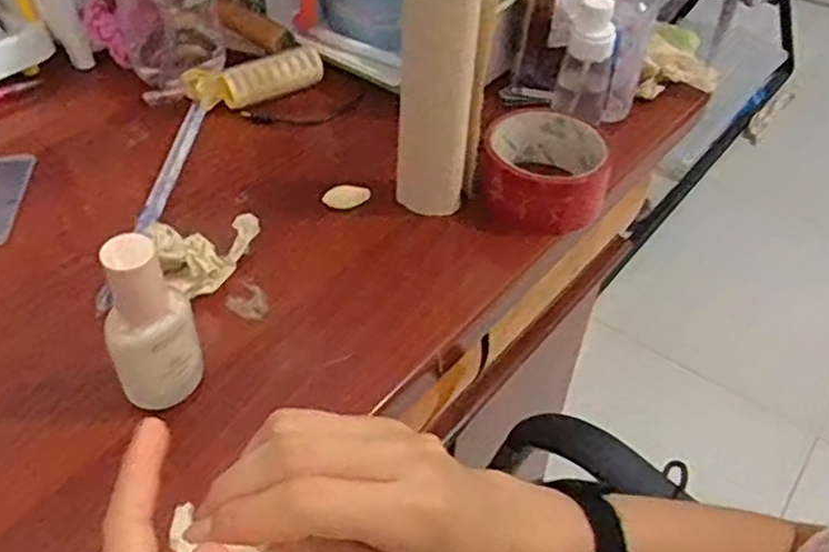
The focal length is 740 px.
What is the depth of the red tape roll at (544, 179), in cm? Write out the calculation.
Edge pixels: (478, 172), (609, 172)
Actual size ≈ 9.4 cm
Size in the image = 609 − 478 = 131 px
Distance from the camera = focal length × actual size ÷ size in the image = 740 × 9.4 ÷ 131 = 53.1 cm
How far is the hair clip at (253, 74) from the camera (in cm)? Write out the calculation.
Edge pixels: (184, 94), (323, 63)
Actual size ≈ 12.0 cm
Size in the image = √((323 − 184)² + (94 − 63)²) = 142 px
Distance from the camera = focal length × actual size ÷ size in the image = 740 × 12.0 ÷ 142 = 62.5 cm
